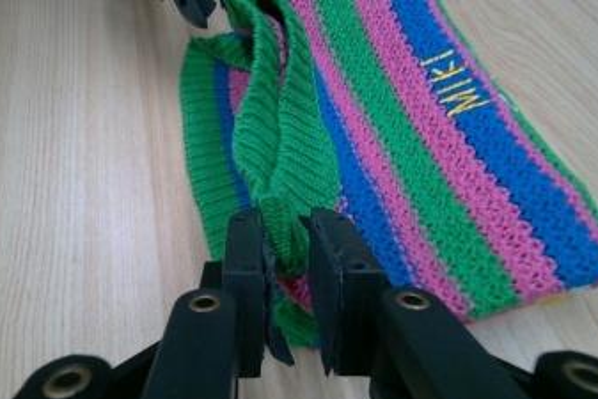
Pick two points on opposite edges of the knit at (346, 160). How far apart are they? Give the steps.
Real size: about 13.0 cm
Opposite edges: (192, 182), (536, 134)
Size in pixels = sqrt((536 - 192)^2 + (182 - 134)^2) = 347 px
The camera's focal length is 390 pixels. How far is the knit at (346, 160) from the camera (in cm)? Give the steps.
Depth = focal length * real size / size in pixels = 390 * 13.0 / 347 = 14.6 cm
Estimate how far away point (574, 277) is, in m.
0.116
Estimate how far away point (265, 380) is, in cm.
12.6
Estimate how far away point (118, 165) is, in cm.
16.7
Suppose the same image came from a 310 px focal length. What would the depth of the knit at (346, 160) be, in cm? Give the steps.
Depth = focal length * real size / size in pixels = 310 * 13.0 / 347 = 11.6 cm
